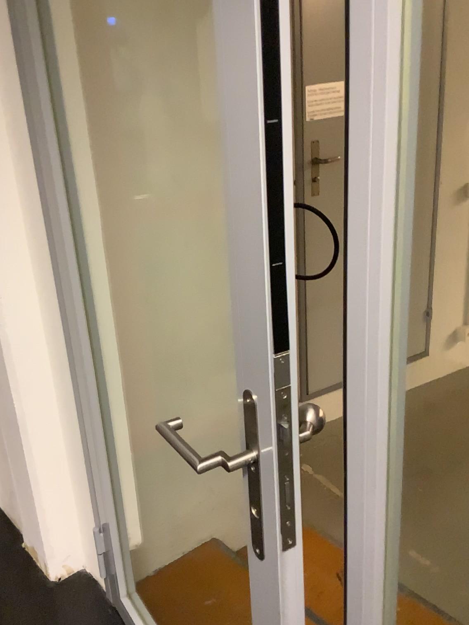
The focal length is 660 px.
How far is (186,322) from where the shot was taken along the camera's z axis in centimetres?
203

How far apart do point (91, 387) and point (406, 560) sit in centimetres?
151

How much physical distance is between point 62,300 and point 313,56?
164 cm

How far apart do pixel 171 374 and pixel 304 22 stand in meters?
1.58

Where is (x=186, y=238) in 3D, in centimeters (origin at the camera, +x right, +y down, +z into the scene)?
(-14, -22, 196)

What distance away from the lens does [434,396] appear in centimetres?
376

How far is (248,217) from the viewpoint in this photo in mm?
799

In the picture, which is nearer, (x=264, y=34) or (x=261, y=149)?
(x=264, y=34)

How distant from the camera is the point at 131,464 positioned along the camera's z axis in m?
2.05

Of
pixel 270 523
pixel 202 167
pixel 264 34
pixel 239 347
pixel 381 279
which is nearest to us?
pixel 264 34

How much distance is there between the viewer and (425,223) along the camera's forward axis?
3.42m

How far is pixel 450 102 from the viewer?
320 cm

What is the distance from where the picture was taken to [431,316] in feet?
11.8

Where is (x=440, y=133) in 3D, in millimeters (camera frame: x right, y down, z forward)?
(1015, -882, 3273)

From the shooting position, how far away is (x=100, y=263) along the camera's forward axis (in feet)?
5.61

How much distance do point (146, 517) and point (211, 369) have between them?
0.53 meters

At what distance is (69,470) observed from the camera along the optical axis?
2019 millimetres

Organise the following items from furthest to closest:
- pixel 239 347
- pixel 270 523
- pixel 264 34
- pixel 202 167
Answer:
pixel 202 167
pixel 270 523
pixel 239 347
pixel 264 34

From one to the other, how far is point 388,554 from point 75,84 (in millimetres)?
1282

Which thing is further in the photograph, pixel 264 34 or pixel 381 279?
pixel 381 279

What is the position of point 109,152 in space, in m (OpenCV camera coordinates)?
(-0.33, -0.42, 1.72)

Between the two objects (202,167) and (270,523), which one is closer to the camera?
(270,523)

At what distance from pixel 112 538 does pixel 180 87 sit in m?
1.31
